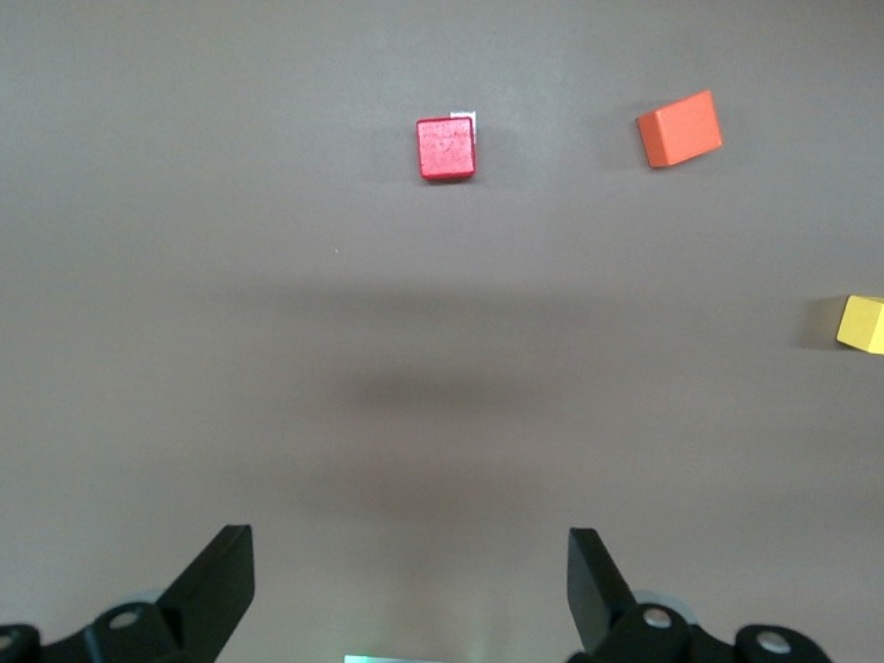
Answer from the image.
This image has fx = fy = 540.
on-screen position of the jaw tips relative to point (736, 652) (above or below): Above
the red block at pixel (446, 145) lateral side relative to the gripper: Right
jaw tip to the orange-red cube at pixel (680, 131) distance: 45.0 centimetres
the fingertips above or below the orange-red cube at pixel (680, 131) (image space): Below
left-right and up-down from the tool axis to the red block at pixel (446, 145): Right by 1.0 centimetres; up by 20.4 centimetres
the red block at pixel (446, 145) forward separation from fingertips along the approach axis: 32.8 centimetres
